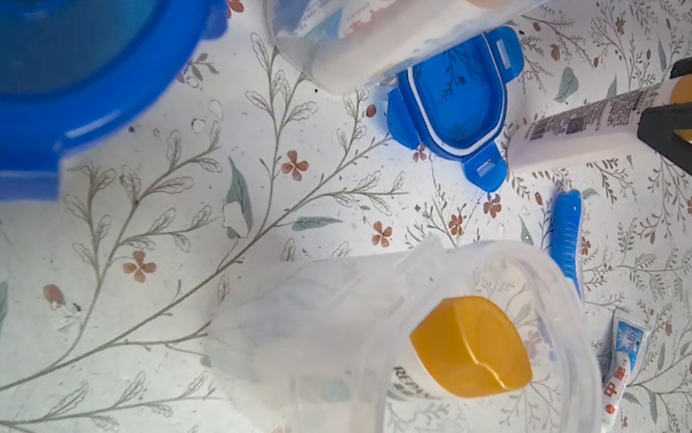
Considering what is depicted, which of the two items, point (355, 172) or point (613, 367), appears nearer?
point (355, 172)

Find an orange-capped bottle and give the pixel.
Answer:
(468, 344)

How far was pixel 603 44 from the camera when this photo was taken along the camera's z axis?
1.263 feet

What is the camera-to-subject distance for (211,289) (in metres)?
0.219

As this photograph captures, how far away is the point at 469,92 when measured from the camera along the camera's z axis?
0.307 metres

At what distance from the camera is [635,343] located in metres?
0.363

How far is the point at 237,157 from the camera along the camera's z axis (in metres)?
0.229

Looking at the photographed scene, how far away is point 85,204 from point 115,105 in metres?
0.144

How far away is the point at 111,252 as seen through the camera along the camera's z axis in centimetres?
20.0

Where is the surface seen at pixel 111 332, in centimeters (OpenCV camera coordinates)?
(-9.5, 4.4, 19.7)

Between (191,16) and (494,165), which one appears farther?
(494,165)

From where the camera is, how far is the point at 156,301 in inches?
8.14

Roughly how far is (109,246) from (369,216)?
126 millimetres

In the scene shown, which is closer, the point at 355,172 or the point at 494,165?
the point at 355,172

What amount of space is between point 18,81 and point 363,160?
0.668 ft

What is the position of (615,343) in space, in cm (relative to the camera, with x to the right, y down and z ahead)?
(20.5, 9.2, 36.4)

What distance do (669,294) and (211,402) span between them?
399 millimetres

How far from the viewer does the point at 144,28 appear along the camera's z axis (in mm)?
76
